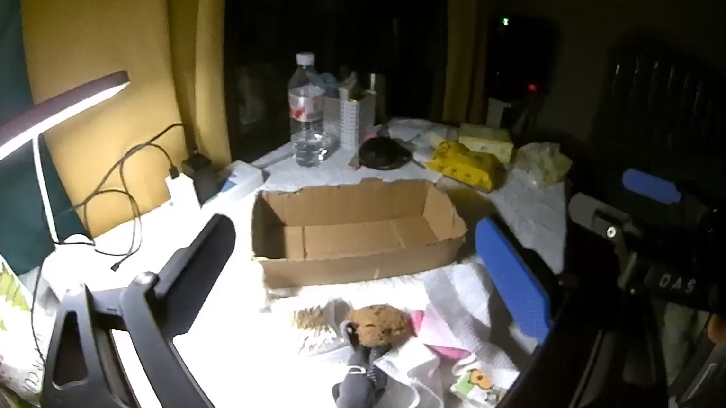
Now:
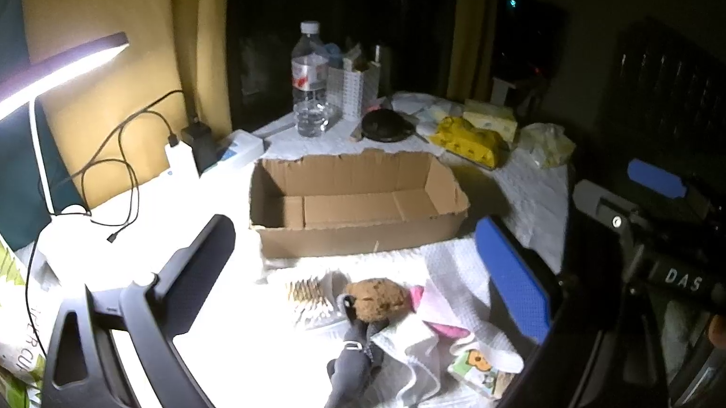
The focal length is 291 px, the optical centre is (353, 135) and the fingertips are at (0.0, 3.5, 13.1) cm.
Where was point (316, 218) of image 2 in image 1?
[317, 249]
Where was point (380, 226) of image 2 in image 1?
[380, 254]
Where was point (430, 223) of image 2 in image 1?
[428, 250]
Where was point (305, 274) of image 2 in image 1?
[308, 303]
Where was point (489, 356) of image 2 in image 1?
[490, 375]
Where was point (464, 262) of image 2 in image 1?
[462, 286]
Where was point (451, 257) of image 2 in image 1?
[450, 282]
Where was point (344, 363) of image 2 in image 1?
[349, 387]
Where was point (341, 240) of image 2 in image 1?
[341, 269]
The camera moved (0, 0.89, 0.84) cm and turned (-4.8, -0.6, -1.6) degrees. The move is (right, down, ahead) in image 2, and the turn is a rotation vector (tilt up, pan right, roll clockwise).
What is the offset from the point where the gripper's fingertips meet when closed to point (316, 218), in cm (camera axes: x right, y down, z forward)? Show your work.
In image 1: (317, 249)
Lens distortion: small
Without the rotation = (317, 249) rotated by (4.8, 0.6, 1.6) degrees = (318, 221)
Parallax in y = 221 − 218 = 3 px, too small to triangulate
Depth ≈ 38.3 cm
Right of the camera ≈ -5.0 cm
Down from the camera ≈ 11.3 cm
From the fingertips = (right, down, depth) − fingertips = (-5.0, 11.3, 38.3) − (0.0, 3.5, 13.1) = (-5.0, 7.8, 25.2) cm
Between the fingers? no
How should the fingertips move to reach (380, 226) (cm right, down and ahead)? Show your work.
In image 1: (380, 254)
Lens distortion: small
Without the rotation = (380, 254) rotated by (4.8, 0.6, 1.6) degrees = (379, 227)
Parallax in x = 379 − 380 = -1 px, too small to triangulate
Depth ≈ 30.2 cm
Right of the camera ≈ 3.0 cm
Down from the camera ≈ 9.7 cm
From the fingertips = (right, down, depth) − fingertips = (3.0, 9.7, 30.2) − (0.0, 3.5, 13.1) = (3.0, 6.2, 17.1) cm
Between the fingers? no
